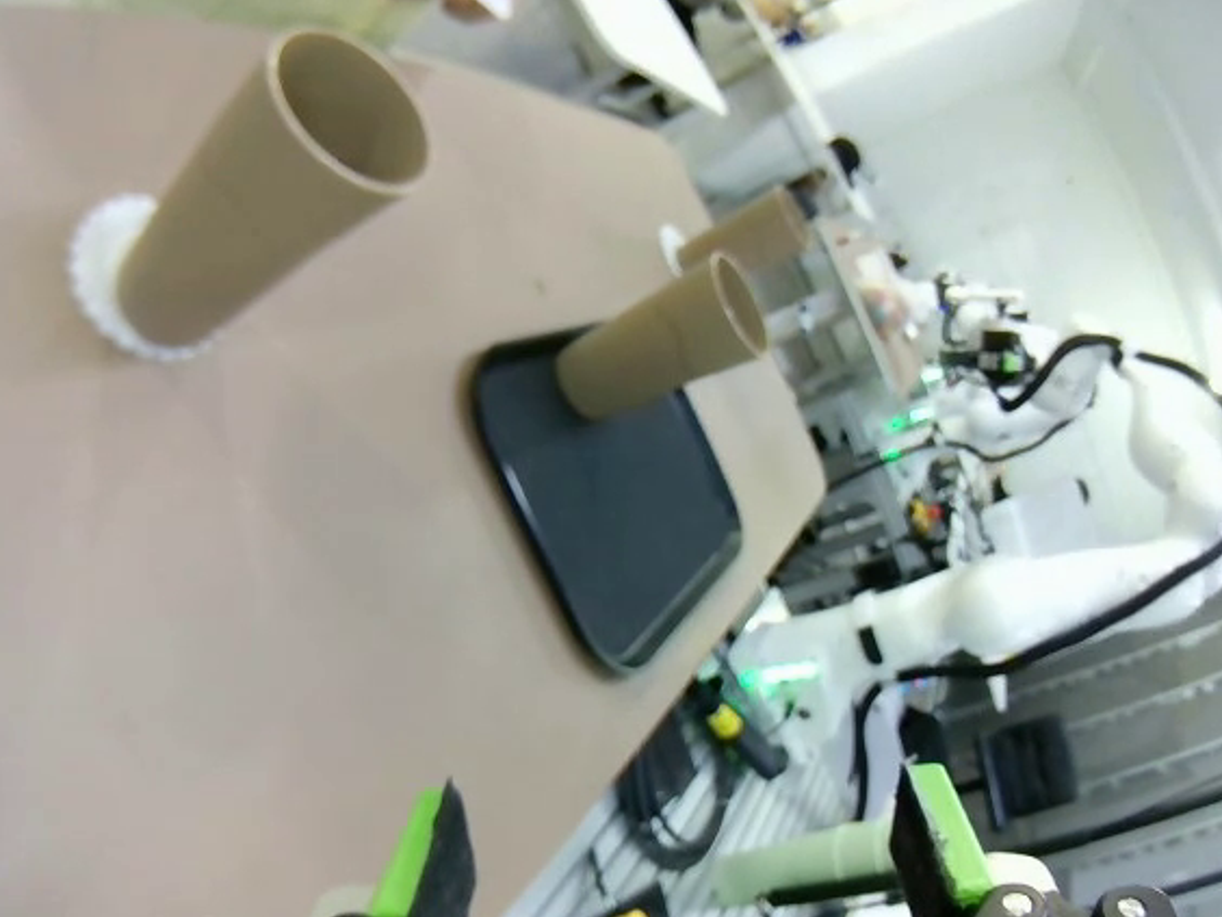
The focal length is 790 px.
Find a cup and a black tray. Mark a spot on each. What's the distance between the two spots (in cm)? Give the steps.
Cup: pixel (698, 328), depth ≈ 55.3 cm
Black tray: pixel (622, 504), depth ≈ 65.8 cm
Gap in the image plane ≈ 13.4 cm
Depth gap = 65.8 - 55.3 = 10.5 cm
Distance = √(gap in the image plane² + depth gap²) = √(13.4² + 10.5²) = 17.0 cm
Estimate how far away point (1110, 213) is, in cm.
393.8
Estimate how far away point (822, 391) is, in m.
2.632
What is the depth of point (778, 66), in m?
2.866
